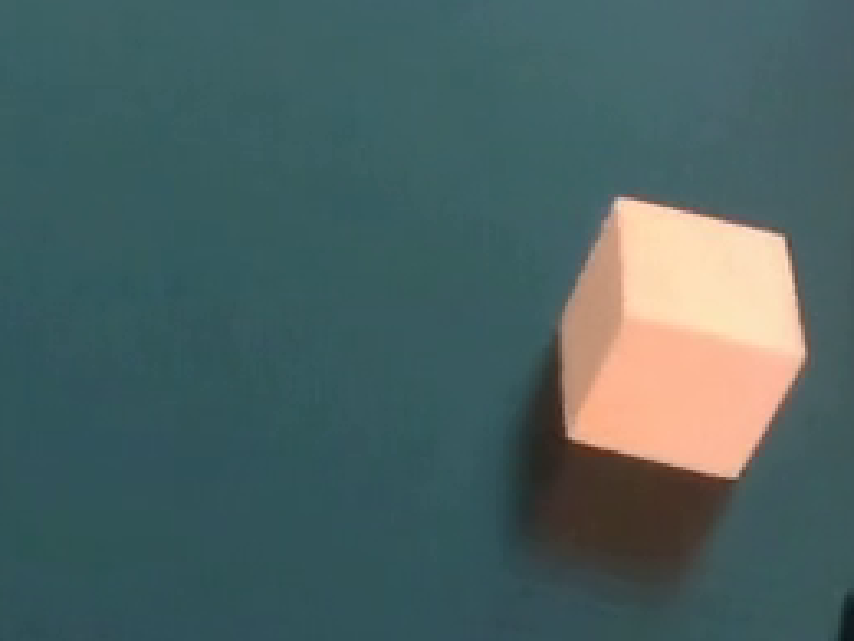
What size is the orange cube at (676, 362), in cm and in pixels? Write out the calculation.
Physical size: about 5.2 cm
Edges: (652, 462), (713, 217)
Apparent size = sqrt((713 - 652)^2 + (462 - 217)^2) = 252 px
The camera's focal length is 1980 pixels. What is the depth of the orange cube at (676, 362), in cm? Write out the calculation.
Distance from the camera = focal length * physical size / apparent size = 1980 * 5.2 / 252 = 40.9 cm
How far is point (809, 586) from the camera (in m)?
0.391
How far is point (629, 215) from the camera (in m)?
0.409
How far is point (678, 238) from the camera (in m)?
0.404
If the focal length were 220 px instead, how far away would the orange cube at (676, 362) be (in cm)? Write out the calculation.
Distance from the camera = focal length * physical size / apparent size = 220 * 5.2 / 252 = 4.5 cm
